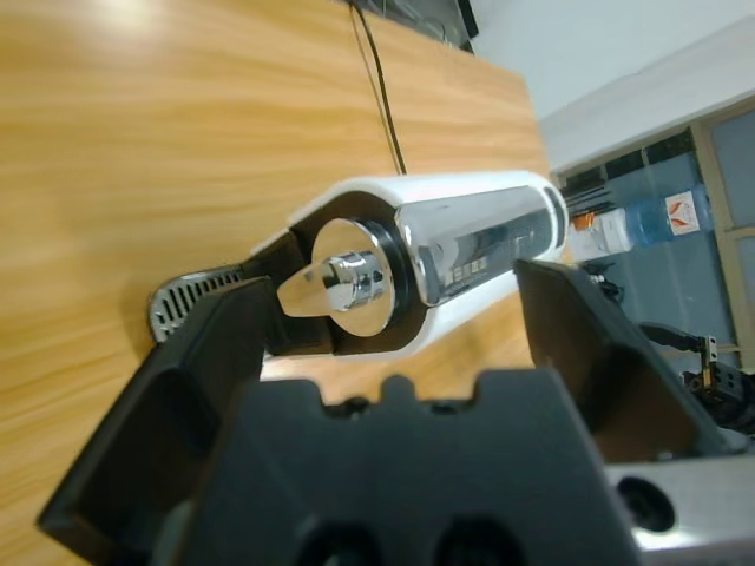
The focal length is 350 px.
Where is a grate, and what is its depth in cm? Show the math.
Pixel: (171, 303)
Edge pixels: (150, 323), (220, 267)
Apparent size = √((220 − 150)² + (323 − 267)²) = 90 px
Real size ≈ 6.3 cm
Distance = focal length × real size / apparent size = 350 × 6.3 / 90 = 24.5 cm
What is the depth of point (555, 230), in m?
0.261
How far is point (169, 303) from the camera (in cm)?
25.1
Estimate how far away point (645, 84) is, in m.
1.856
